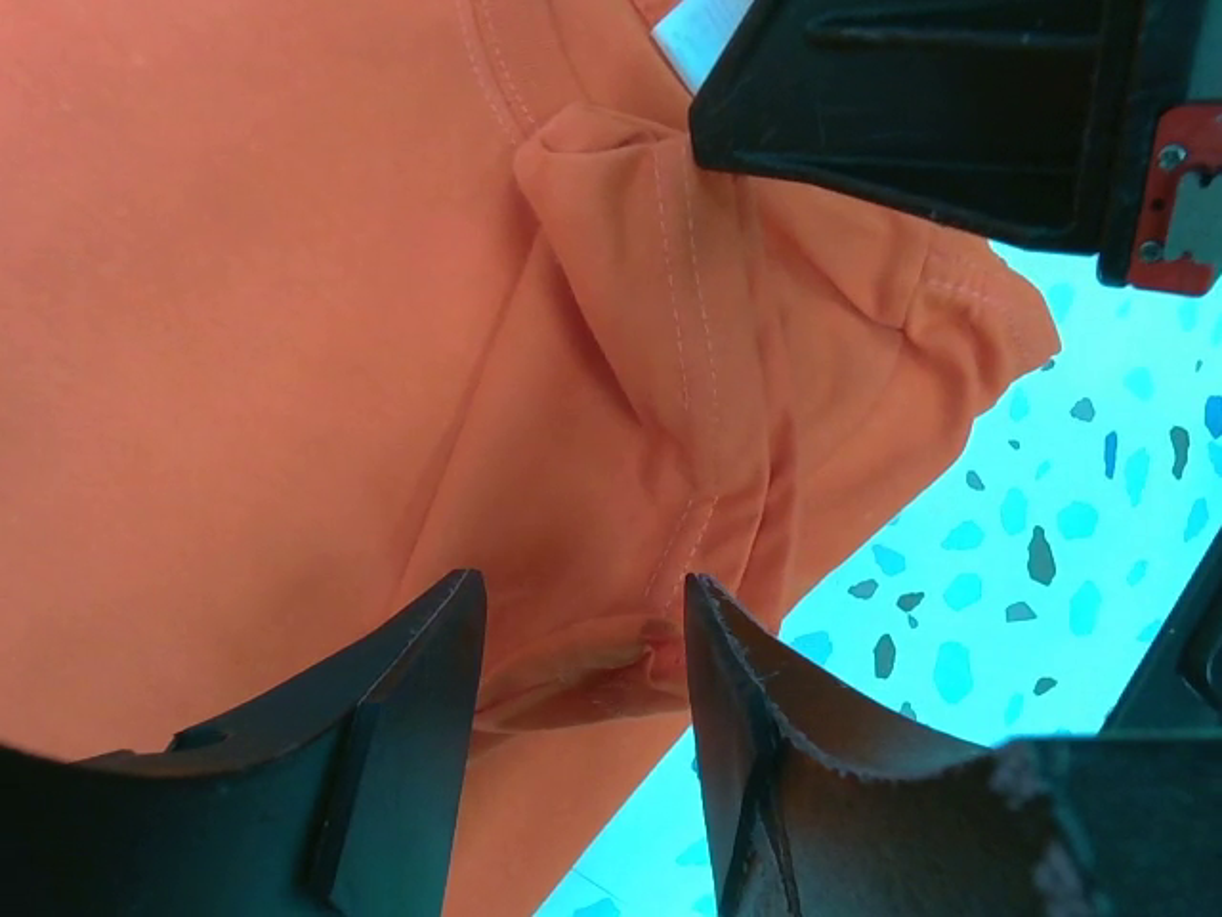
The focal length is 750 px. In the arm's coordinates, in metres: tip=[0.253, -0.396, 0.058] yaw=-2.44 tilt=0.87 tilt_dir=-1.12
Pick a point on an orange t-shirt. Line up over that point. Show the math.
Orange t-shirt: at (384, 300)
Spot straight below the gripper: (547, 563)
Offset right in the image ≈ -0.039 m
Offset up in the image ≈ 0.063 m
Image right, in the arm's axes = (cos(yaw), sin(yaw)) = (cos(-2.44), sin(-2.44)) = (-0.764, -0.645)
Image up, in the arm's axes = (-sin(yaw), cos(yaw)) = (0.645, -0.764)
Move = offset right × image right + offset up × image up = -0.039 × (-0.764, -0.645) + 0.063 × (0.645, -0.764) = (0.070, -0.023) m
Target = tip + move = (0.253, -0.396) + (0.070, -0.023) = (0.323, -0.419) m
Length of the move = √(0.070² + (-0.023)²) = 0.074 m
Lined up to begin with (within 0.02 m)? 0.074 ≥ 0.02, so no
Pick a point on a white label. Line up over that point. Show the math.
White label: at (694, 33)
Spot straight below the gripper: (547, 563)
Offset right in the image ≈ 0.038 m
Offset up in the image ≈ 0.136 m
Image right, in the arm's axes = (cos(yaw), sin(yaw)) = (cos(-2.44), sin(-2.44)) = (-0.764, -0.645)
Image up, in the arm's axes = (-sin(yaw), cos(yaw)) = (0.645, -0.764)
Move = offset right × image right + offset up × image up = 0.038 × (-0.764, -0.645) + 0.136 × (0.645, -0.764) = (0.059, -0.128) m
Target = tip + move = (0.253, -0.396) + (0.059, -0.128) = (0.312, -0.524) m
Length of the move = √(0.059² + (-0.128)²) = 0.141 m
Lined up to begin with (within 0.02 m)? 0.141 ≥ 0.02, so no
